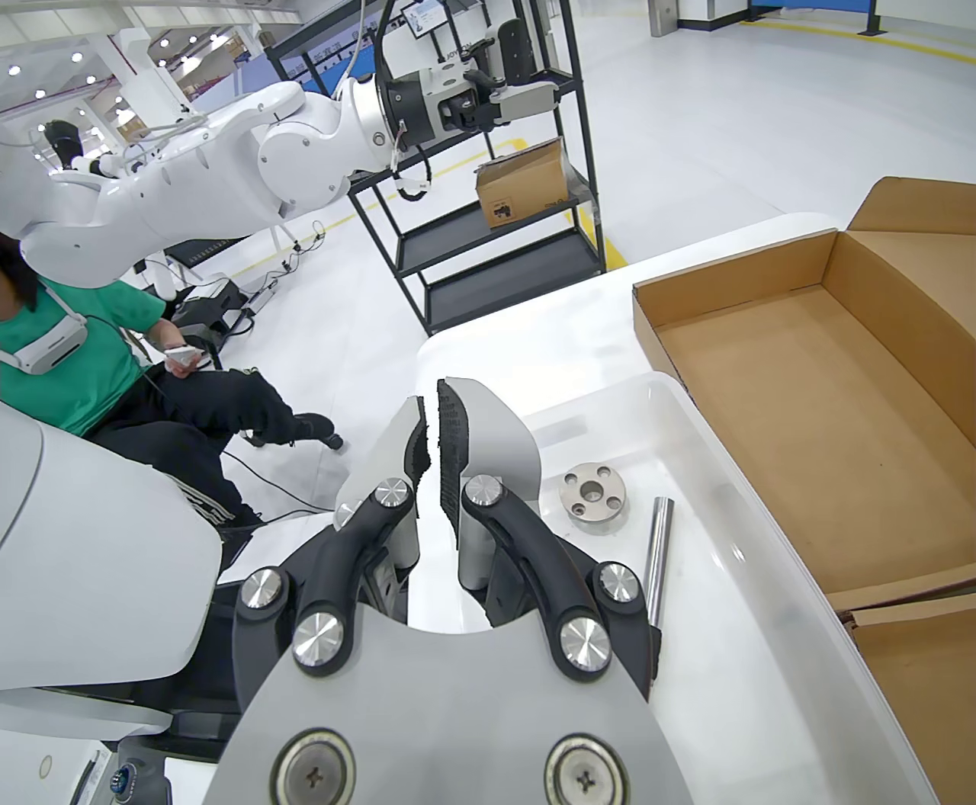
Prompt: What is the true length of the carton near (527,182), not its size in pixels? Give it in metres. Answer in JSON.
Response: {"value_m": 0.309}

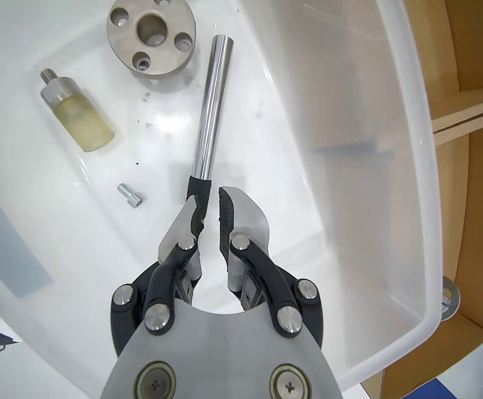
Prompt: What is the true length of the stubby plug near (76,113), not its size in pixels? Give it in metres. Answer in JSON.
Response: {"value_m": 0.064}

